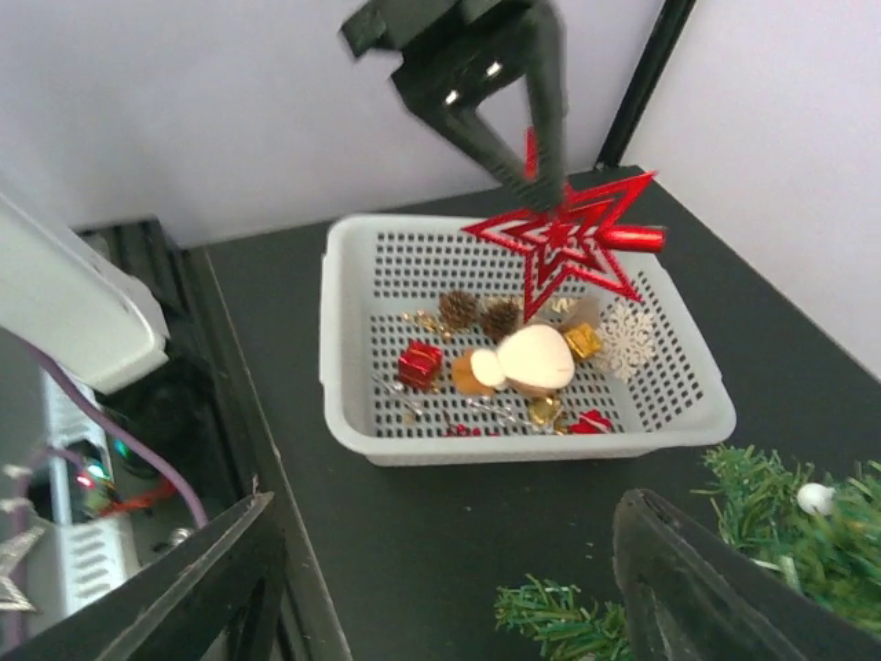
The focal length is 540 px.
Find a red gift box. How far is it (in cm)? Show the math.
Pixel: (420, 364)
Opposite edges: (412, 387), (426, 344)
Size in the image = √((426 − 412)² + (387 − 344)²) = 45 px
Real size ≈ 4.6 cm
Distance = focal length × real size / size in the image = 540 × 4.6 / 45 = 55.2 cm
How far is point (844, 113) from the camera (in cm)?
62.4
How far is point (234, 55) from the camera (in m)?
0.552
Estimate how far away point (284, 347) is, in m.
0.566
